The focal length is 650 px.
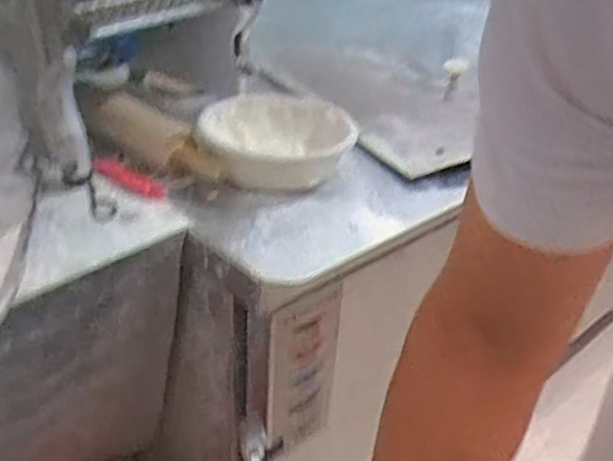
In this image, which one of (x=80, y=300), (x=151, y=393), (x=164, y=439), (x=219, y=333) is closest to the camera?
(x=80, y=300)

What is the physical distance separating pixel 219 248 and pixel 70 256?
156 mm

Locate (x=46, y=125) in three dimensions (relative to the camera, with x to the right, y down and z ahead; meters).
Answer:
(-0.282, -0.114, 0.709)

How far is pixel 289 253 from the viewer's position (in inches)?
28.27

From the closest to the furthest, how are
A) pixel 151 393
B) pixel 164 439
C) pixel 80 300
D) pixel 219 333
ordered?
1. pixel 80 300
2. pixel 219 333
3. pixel 151 393
4. pixel 164 439

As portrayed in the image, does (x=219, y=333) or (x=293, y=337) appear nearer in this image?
(x=293, y=337)

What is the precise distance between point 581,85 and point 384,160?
2.043 feet

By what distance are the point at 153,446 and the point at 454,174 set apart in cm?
65.2

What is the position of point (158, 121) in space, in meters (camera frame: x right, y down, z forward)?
(-0.206, -0.152, 0.909)

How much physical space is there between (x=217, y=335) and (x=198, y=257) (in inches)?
5.75

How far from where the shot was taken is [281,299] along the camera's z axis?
707mm

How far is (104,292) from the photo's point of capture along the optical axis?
0.699m

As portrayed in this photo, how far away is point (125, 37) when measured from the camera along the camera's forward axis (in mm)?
818

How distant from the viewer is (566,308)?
0.405 meters

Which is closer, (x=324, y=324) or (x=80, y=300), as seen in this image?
(x=80, y=300)

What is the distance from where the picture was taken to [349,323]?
84.6 centimetres

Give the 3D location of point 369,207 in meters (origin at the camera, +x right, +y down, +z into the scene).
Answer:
(0.078, -0.028, 0.803)

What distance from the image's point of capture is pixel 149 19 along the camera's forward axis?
0.809 meters

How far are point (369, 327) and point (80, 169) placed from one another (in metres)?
0.427

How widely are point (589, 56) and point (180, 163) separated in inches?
24.23

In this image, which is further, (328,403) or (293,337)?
(328,403)

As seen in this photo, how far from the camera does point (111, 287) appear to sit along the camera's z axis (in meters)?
0.703

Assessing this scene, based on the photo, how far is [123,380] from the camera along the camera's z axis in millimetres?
859
